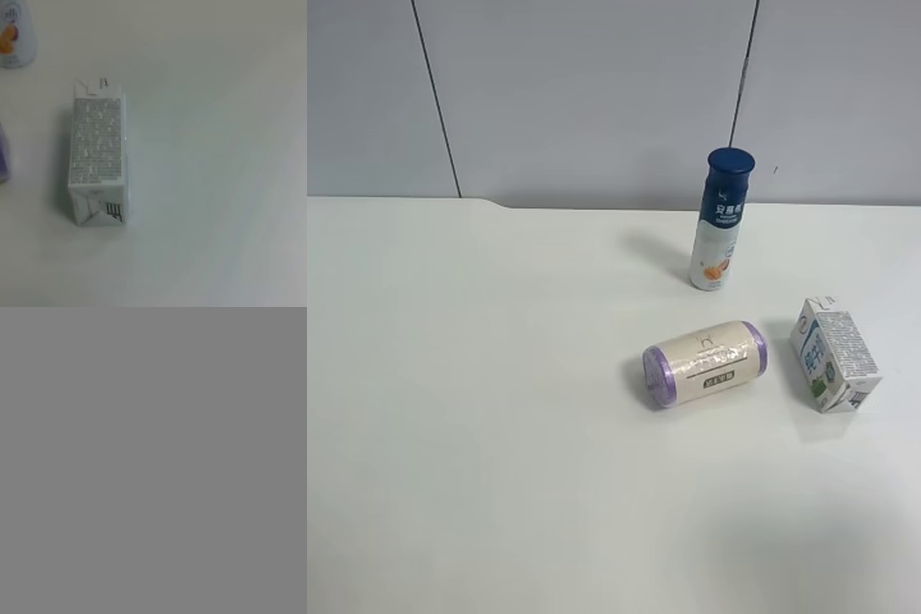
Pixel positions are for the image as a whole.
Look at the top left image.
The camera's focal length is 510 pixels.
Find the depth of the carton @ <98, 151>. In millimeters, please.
approximately 376 mm
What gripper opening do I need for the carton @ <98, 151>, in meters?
approximately 0.041 m
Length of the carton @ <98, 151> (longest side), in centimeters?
approximately 11.0 cm
